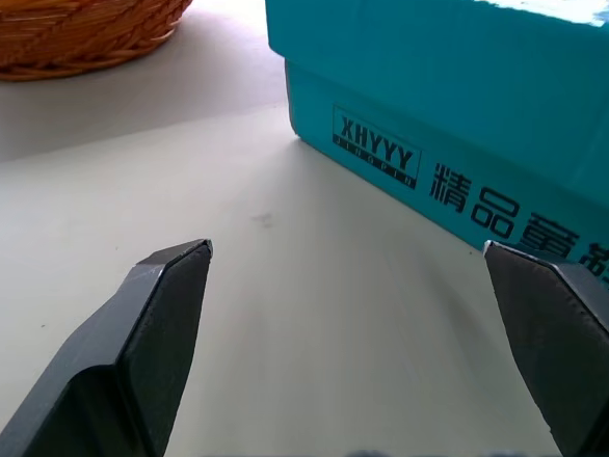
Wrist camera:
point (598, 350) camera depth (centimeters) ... 6.1
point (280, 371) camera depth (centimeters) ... 14.4
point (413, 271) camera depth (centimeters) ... 17.5
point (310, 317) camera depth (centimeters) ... 16.1
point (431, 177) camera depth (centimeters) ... 17.5
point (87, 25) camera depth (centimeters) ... 28.4
